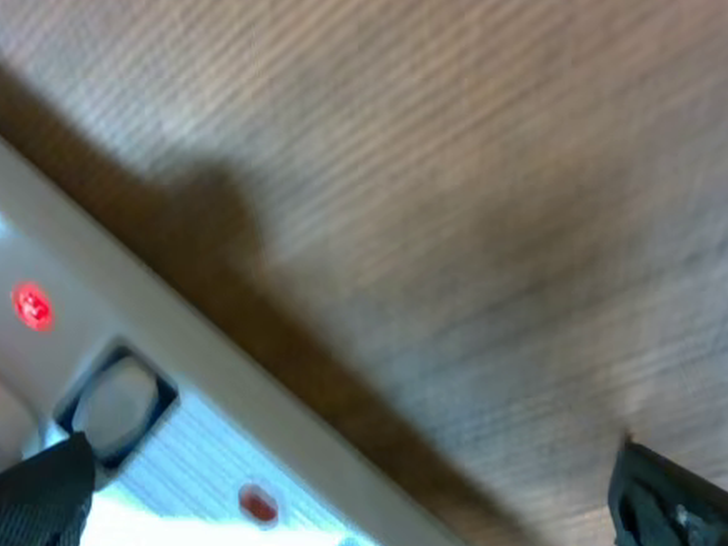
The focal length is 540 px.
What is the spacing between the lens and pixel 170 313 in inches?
4.02

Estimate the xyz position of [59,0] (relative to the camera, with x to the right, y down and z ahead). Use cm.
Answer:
(-5.6, -5.0, 9.7)

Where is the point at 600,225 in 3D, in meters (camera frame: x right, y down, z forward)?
(0.037, -0.007, 0.086)

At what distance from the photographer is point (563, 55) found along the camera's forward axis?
0.263ft

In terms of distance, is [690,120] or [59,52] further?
[59,52]

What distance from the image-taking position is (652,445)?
3.71 inches

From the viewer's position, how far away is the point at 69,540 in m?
0.086

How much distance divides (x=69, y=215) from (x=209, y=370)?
4.1 centimetres

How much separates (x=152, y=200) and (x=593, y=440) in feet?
0.308

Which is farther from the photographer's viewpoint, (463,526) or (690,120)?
(463,526)

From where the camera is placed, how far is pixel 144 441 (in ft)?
0.317

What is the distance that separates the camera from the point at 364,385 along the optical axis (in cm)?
10.5

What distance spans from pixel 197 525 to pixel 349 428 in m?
0.033

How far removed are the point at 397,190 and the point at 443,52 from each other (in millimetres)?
23

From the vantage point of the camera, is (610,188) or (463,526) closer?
(610,188)

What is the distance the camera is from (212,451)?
9.5cm

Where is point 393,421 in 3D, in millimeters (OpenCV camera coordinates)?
(6, 29, 106)

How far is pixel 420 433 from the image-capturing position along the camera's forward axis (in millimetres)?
105

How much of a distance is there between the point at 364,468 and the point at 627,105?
79mm

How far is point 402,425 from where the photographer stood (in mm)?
106
